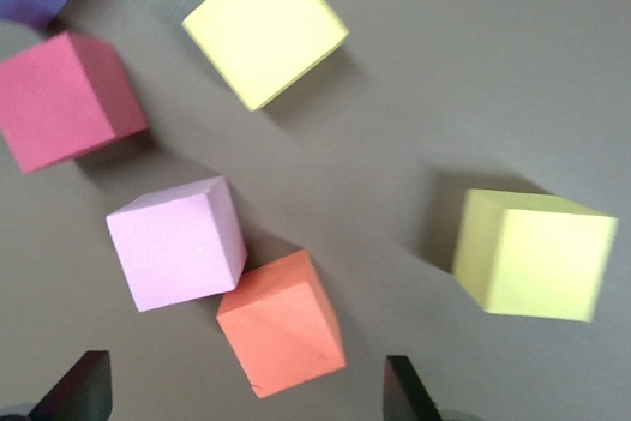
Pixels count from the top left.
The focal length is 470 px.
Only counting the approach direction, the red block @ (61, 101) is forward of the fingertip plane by 3.8 inches.
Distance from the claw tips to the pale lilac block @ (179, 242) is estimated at 4.5 inches.
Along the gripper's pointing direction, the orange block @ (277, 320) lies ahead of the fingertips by 4.3 inches.
